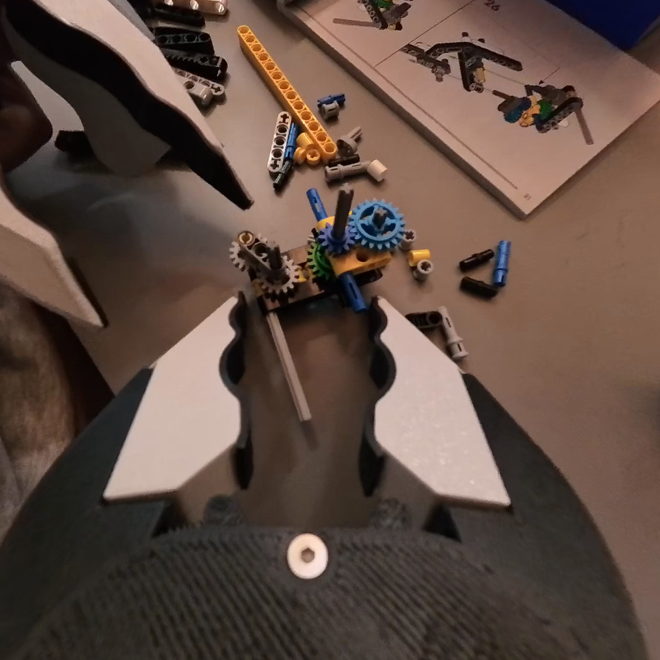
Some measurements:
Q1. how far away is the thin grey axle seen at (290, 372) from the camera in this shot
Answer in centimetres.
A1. ~13.3 cm

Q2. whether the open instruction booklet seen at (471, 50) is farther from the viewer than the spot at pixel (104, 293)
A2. yes

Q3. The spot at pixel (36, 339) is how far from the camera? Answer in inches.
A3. ~5.7 in

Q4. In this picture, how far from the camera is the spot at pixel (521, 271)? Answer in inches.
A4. ~6.6 in

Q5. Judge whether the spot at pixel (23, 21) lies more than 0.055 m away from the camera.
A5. yes

